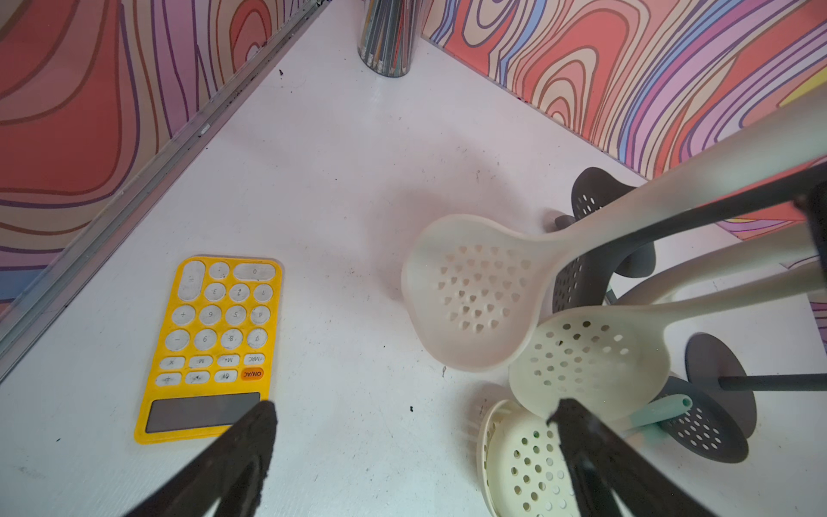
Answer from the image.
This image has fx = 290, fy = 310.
Query: Is the gripper more to the left than the cream perforated dish at (523, 461) is? Yes or no?
Result: Yes.
Query: tcp to the cream perforated dish at (523, 461) along the approach axis, how far
Result: I'd say 0.088 meters.
Query: Report fingertip-to-yellow calculator at (215, 344) range.
Result: Around 0.223 meters, I'd say.
Query: Tell me whether the cream perforated dish at (523, 461) is above or below the gripper axis in the wrist view, and how far.
Result: Offset is 0.180 meters down.
